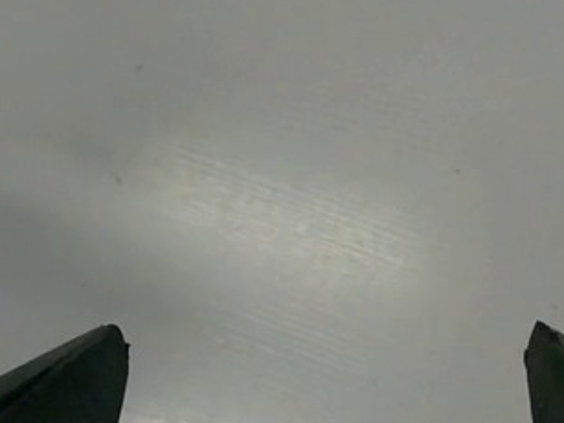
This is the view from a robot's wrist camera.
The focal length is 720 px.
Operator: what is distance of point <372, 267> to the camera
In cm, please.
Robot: It's roughly 43.1 cm from the lens.
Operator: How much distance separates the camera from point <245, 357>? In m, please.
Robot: Somewhere near 0.448 m.
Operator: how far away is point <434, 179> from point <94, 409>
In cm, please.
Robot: I get 32.5 cm.
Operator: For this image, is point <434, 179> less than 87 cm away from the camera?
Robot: yes
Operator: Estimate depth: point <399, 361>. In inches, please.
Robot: Estimated at 16.3 in.
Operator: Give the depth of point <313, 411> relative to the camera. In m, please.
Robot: Roughly 0.426 m.
